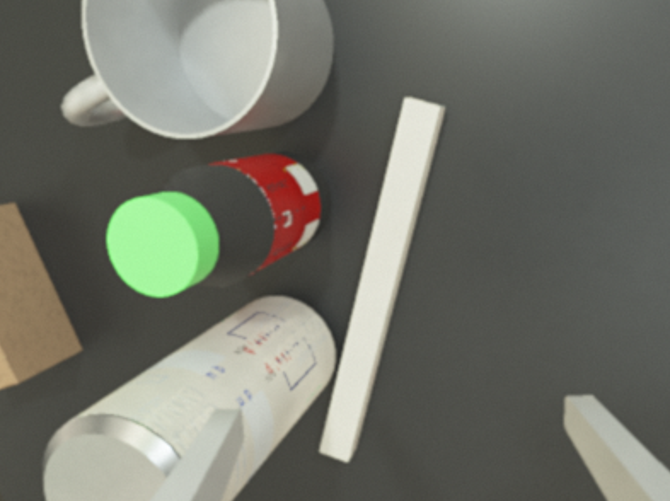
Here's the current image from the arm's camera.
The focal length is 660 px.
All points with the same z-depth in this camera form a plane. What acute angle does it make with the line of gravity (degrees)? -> 68
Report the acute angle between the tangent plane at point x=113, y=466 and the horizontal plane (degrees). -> 0
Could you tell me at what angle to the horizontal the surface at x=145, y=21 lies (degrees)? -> 89
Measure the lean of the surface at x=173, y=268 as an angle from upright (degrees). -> 90
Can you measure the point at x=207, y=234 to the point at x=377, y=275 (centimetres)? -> 9.7
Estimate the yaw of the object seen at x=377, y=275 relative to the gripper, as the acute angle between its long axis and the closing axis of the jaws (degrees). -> 74
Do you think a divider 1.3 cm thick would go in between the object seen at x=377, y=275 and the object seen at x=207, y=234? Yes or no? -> Yes.
